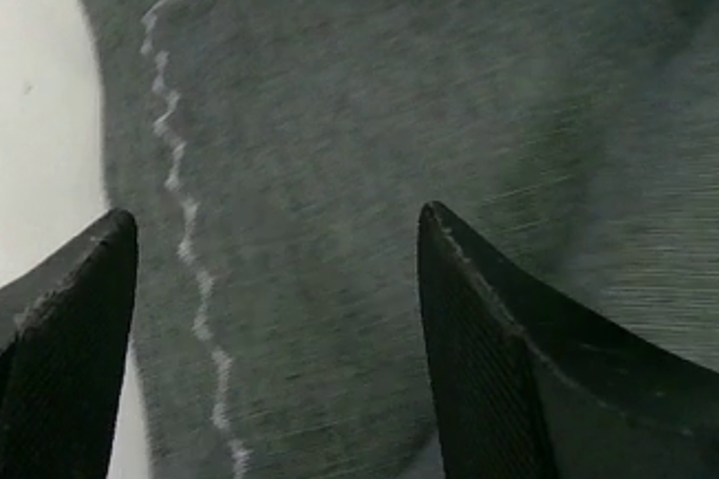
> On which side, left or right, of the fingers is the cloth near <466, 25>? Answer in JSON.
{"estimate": "right"}
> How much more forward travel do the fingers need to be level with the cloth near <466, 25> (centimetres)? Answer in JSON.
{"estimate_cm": 9.1}
